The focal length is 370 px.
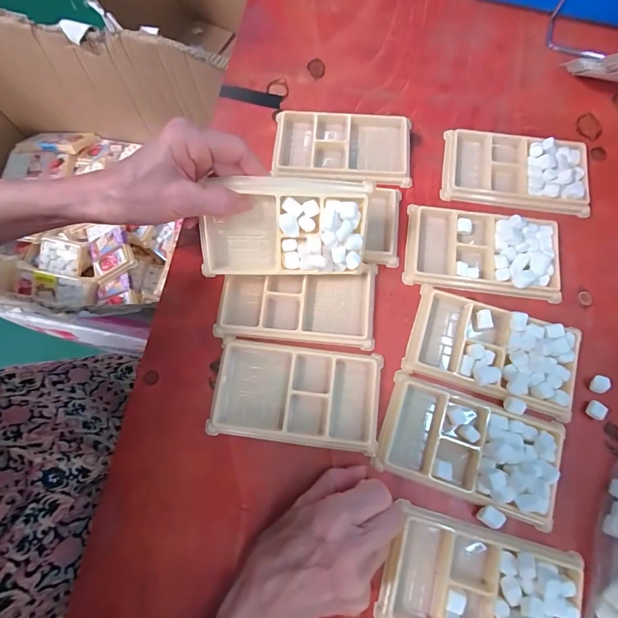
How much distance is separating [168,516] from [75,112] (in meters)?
0.722

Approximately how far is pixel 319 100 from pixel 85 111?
20.24 inches

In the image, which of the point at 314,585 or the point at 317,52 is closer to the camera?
the point at 314,585

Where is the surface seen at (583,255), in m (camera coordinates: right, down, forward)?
(0.255, -0.050, 0.344)

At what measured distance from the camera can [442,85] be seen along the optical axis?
0.406 m

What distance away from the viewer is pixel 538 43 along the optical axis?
1.372 feet

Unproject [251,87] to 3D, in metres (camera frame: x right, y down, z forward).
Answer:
(-0.064, -0.245, 0.409)

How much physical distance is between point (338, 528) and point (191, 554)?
0.123 metres

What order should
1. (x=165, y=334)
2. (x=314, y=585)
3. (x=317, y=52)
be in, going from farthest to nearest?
(x=317, y=52)
(x=165, y=334)
(x=314, y=585)

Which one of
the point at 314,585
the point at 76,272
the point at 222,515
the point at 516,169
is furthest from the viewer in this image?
the point at 76,272

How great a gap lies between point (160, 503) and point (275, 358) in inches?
5.62

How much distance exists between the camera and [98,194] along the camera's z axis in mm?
247

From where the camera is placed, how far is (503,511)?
276 mm

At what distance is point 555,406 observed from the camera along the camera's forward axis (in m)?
0.297

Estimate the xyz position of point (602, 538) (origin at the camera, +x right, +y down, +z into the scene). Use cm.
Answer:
(21.7, 17.0, 27.4)

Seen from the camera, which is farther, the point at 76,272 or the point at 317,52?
the point at 76,272

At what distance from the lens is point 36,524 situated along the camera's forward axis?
0.926ft

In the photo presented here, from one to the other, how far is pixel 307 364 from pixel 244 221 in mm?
129

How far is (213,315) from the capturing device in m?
0.336

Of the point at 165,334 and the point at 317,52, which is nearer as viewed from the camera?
the point at 165,334

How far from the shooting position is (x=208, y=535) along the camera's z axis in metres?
0.281

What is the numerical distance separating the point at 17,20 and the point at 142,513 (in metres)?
0.705

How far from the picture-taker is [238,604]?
0.240 metres
